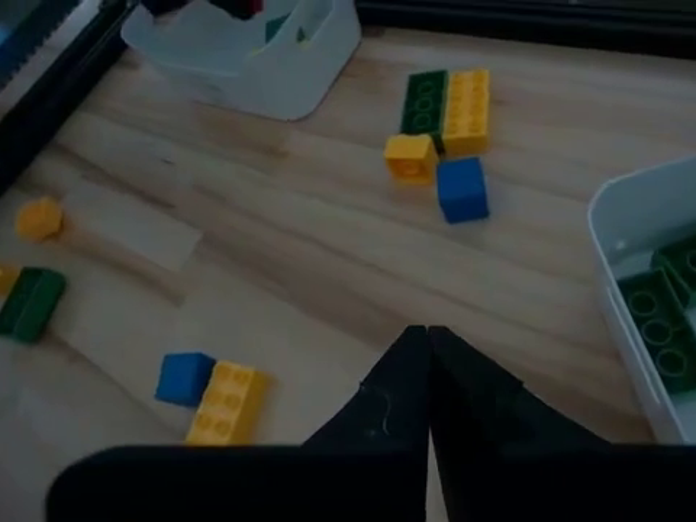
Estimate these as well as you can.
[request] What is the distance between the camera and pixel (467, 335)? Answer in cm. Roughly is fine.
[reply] About 28 centimetres
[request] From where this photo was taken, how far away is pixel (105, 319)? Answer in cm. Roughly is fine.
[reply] About 41 centimetres
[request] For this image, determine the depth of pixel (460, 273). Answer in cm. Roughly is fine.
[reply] About 30 centimetres
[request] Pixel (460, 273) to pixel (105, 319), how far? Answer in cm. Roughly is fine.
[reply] About 30 centimetres
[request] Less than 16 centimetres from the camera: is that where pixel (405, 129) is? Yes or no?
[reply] No
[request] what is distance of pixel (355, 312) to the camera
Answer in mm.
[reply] About 321 millimetres
